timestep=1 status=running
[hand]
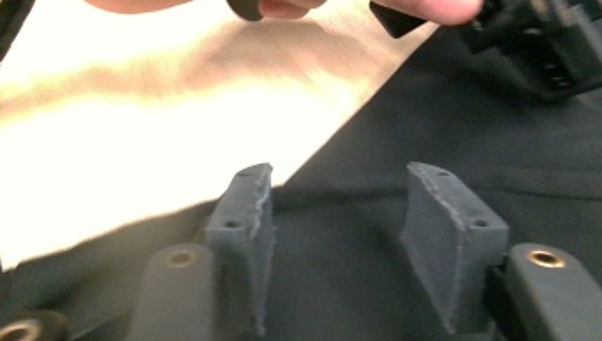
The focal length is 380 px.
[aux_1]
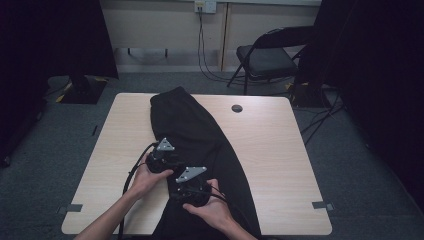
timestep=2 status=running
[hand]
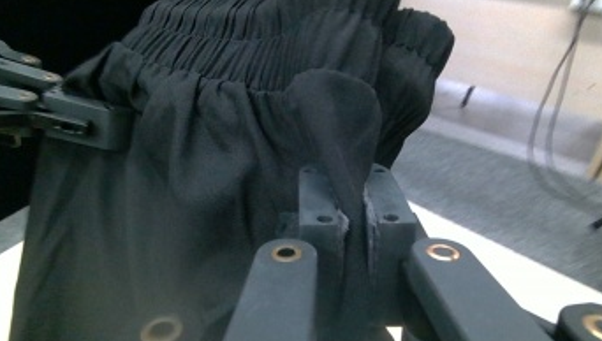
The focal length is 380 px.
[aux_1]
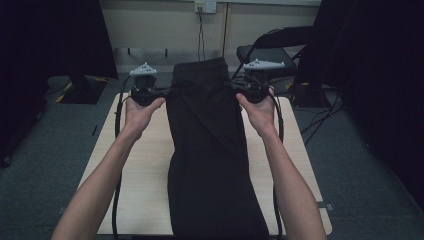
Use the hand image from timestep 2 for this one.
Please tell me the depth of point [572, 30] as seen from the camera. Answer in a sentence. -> By my estimate, point [572, 30] is 1.184m from the camera.
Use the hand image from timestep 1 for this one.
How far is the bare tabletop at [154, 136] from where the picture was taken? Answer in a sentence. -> The z-distance from the camera to the bare tabletop at [154, 136] is 0.172m.
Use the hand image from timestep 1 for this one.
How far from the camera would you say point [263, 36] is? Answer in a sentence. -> The z-distance from the camera to point [263, 36] is 0.192m.
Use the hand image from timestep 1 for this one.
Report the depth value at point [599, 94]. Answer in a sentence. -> Seen from the camera, point [599, 94] lies at a depth of 0.155m.
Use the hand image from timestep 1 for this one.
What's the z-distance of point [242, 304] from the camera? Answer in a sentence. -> Point [242, 304] appears at a camera distance of 0.077m.
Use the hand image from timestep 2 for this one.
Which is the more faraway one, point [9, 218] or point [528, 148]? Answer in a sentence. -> Of point [9, 218] and point [528, 148], the one sitting further away is point [528, 148].
